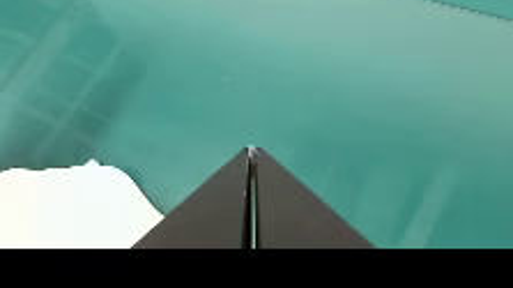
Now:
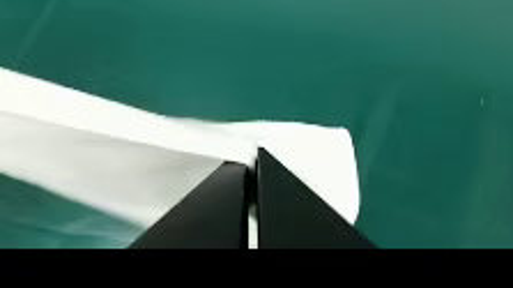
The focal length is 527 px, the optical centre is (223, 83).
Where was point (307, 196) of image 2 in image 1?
on the gripper
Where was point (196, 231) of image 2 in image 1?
on the gripper
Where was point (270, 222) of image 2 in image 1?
on the gripper
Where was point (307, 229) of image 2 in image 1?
on the gripper
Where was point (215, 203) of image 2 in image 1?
on the gripper
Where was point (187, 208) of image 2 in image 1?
on the gripper
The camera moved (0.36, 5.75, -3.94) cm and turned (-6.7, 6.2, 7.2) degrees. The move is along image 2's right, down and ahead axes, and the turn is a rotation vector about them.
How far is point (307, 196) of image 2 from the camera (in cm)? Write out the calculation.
In image 1: it moves with the camera, so can't triangulate
Estimated depth ≈ 12.7 cm
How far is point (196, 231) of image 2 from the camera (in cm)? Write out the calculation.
In image 1: it moves with the camera, so can't triangulate
Estimated depth ≈ 11.0 cm
